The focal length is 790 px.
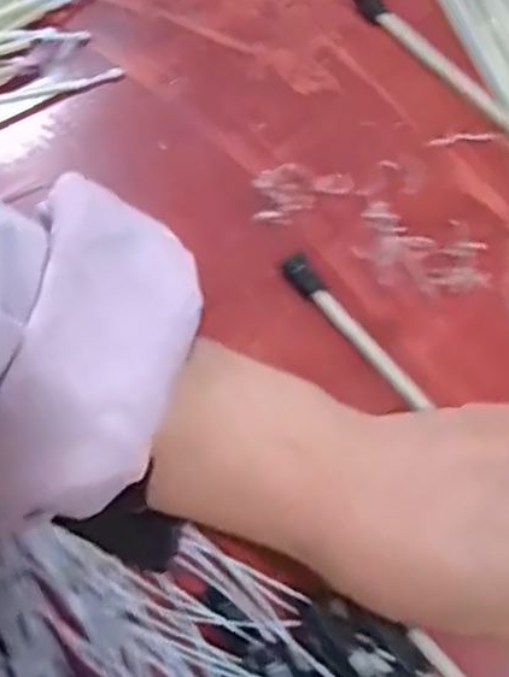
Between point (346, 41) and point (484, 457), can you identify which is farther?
point (346, 41)

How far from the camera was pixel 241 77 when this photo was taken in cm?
43.5

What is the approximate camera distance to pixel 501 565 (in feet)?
0.873

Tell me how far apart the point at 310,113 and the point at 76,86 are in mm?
135

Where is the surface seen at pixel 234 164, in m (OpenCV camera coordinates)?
(-0.011, -0.094, 0.412)

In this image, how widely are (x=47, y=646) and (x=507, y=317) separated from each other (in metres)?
0.242

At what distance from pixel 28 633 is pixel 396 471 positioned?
6.52 inches

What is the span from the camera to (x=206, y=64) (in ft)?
1.432

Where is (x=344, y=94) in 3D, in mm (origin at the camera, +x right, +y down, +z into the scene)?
(51, -140, 434)

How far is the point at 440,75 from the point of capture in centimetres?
42.7

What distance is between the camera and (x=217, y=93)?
0.430 meters

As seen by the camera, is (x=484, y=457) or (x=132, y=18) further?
(x=132, y=18)

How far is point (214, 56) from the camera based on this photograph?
43.9cm

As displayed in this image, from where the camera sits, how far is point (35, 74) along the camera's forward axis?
43.9 cm

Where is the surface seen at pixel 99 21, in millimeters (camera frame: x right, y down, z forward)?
(-94, -193, 453)

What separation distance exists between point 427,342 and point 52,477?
194 mm

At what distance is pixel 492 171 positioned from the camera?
0.402 metres

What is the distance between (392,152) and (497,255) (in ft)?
0.258

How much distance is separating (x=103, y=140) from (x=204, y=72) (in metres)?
0.073

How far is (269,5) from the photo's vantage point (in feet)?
1.485
